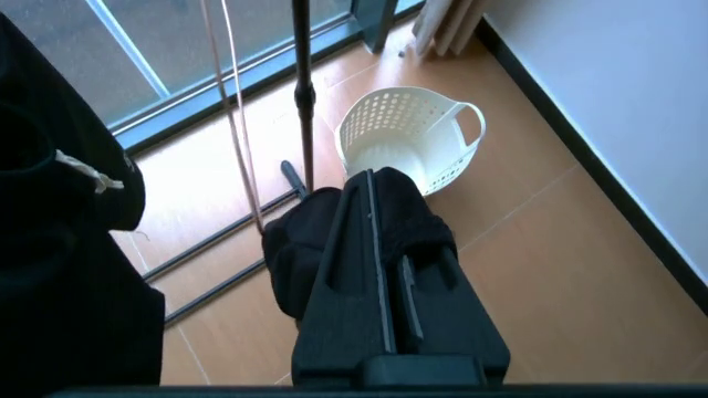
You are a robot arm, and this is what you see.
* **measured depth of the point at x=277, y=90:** 147.9 cm
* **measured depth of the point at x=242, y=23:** 129.7 cm
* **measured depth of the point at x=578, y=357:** 126.6 cm
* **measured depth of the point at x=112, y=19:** 102.5 cm
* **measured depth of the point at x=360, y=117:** 121.9 cm
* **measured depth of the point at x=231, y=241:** 128.6 cm
